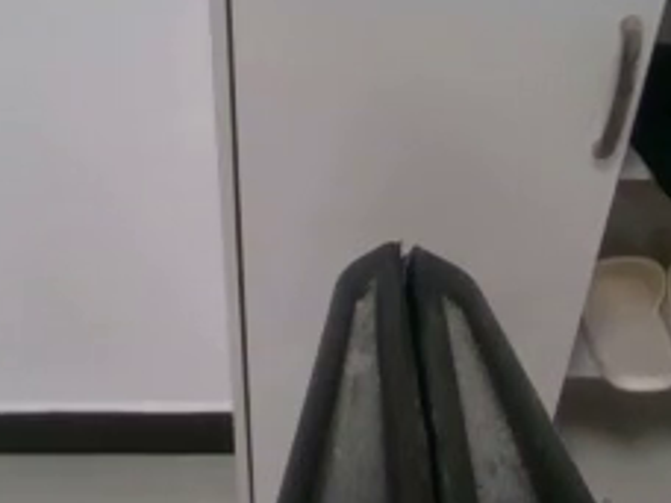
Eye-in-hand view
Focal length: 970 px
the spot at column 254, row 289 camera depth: 620 mm
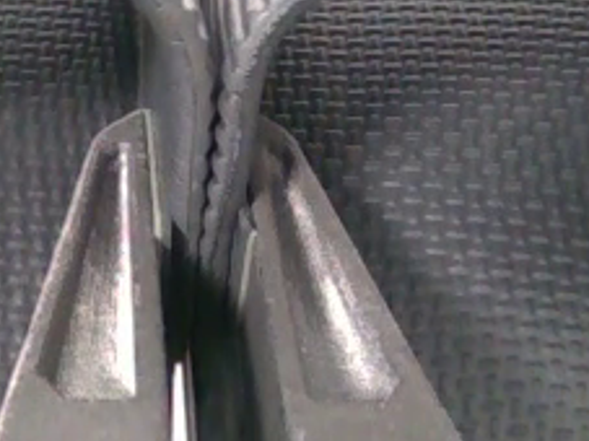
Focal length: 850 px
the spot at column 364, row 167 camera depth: 189 mm
